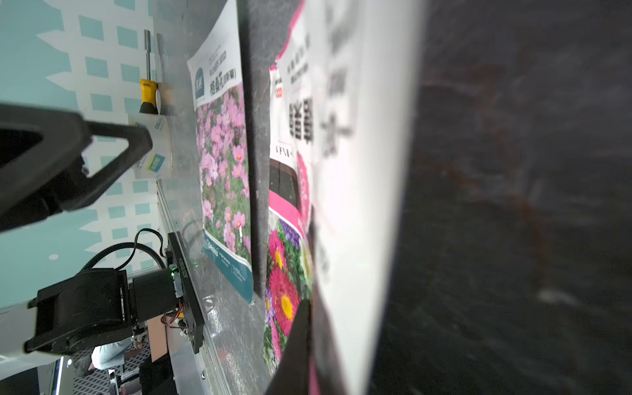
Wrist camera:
<question>Guess how far the spot at (49, 60) is from the lens. Use centimeters. Use a full sentence.</question>
<answer>The spot at (49, 60) sits 38.5 cm from the camera.</answer>
<question>Guess how far the spot at (504, 132) is from the lens. Use centimeters. Use a full sentence.</question>
<answer>The spot at (504, 132) sits 4.6 cm from the camera.</answer>
<question>Guess how far the spot at (417, 309) is from the lens. Use centimeters. Use a full sentence.</question>
<answer>The spot at (417, 309) sits 6.4 cm from the camera.</answer>
